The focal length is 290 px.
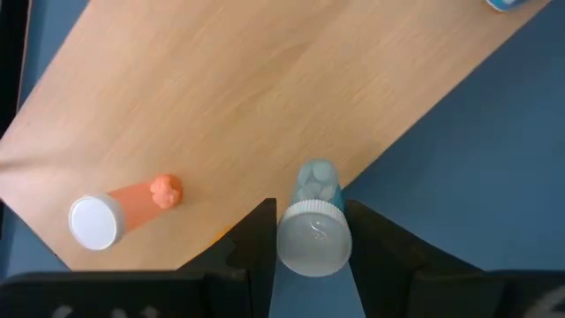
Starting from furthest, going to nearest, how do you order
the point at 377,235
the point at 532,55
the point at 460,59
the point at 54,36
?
the point at 54,36 > the point at 532,55 > the point at 460,59 > the point at 377,235

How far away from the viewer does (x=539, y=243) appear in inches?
7.73

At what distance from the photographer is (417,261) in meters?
0.061

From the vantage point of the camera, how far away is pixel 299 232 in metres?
0.094

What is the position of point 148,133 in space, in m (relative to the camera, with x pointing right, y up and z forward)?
(-0.092, 0.019, 0.192)

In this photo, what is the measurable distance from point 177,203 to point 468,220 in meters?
0.205

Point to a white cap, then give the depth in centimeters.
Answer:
[314, 238], 9.3 centimeters

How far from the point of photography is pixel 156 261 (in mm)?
206

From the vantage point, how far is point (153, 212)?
0.172m

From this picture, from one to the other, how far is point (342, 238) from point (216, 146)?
116 millimetres

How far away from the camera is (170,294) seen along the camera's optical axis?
0.115 ft

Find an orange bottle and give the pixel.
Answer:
(124, 208)

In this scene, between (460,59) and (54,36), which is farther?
(54,36)

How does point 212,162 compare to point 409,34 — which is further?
point 212,162

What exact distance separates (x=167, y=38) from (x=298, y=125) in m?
0.099

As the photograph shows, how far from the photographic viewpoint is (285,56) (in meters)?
0.165

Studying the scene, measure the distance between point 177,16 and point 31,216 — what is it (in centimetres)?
19.6

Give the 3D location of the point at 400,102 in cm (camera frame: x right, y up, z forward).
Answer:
(6.4, 3.3, 15.8)

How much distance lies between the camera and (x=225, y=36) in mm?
170
